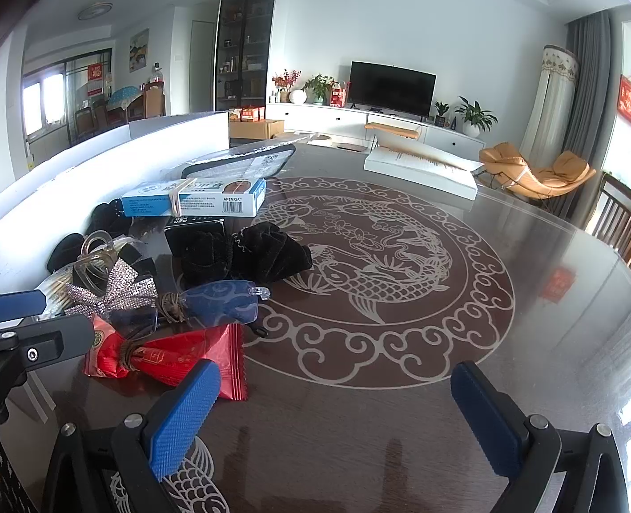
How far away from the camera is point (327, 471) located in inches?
4.21

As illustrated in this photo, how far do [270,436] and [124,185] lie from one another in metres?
0.315

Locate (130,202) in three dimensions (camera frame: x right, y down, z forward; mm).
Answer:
(-181, -57, 221)

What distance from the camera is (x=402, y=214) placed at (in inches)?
13.40

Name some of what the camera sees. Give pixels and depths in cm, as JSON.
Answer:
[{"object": "wrapper", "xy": [170, 360], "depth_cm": 12.6}]

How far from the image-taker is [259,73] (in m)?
2.788

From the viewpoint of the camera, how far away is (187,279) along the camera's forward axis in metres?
0.194

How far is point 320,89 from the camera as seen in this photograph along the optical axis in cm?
272.6

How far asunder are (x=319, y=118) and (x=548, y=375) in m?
3.154

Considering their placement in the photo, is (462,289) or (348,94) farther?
(348,94)

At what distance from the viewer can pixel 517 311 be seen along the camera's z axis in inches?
8.09

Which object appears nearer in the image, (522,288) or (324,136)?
(522,288)

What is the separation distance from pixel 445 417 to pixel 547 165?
2967mm

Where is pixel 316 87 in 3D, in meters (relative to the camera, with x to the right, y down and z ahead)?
(-0.017, -1.959, 2.733)

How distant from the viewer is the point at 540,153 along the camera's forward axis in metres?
1.883

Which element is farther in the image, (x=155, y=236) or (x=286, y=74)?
(x=286, y=74)

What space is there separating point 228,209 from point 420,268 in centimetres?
18.4

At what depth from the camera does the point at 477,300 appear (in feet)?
0.705
